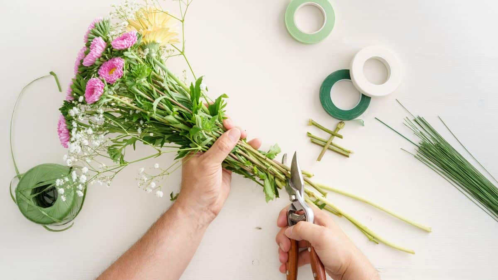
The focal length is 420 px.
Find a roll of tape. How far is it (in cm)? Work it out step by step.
Pixel: (386, 62)
Endpoints: (356, 53), (395, 89)
Span in pixels = sqrt((395 - 356)**2 + (89 - 53)**2) = 53 px
True span ~ 7.7 cm
Depth = focal length * true span / span in pixels = 420 * 7.7 / 53 = 61.0 cm
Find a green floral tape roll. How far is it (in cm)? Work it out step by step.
Pixel: (333, 106)
Endpoints: (325, 78), (356, 118)
Span in pixels = sqrt((356 - 325)**2 + (118 - 78)**2) = 51 px
True span ~ 7.4 cm
Depth = focal length * true span / span in pixels = 420 * 7.4 / 51 = 60.9 cm
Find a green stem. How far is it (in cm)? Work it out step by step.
Pixel: (376, 207)
Endpoints: (316, 183), (431, 230)
Span in pixels = sqrt((431 - 316)**2 + (230 - 183)**2) = 124 px
True span ~ 18.0 cm
Depth = focal length * true span / span in pixels = 420 * 18.0 / 124 = 61.0 cm
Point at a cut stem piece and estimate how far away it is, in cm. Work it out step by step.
Pixel: (331, 143)
Endpoints: (306, 134), (352, 152)
Span in pixels = sqrt((352 - 306)**2 + (152 - 134)**2) = 49 px
True span ~ 7.4 cm
Depth = focal length * true span / span in pixels = 420 * 7.4 / 49 = 63.4 cm
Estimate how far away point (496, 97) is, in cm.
62.8
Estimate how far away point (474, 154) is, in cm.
62.3
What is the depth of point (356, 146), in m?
0.620
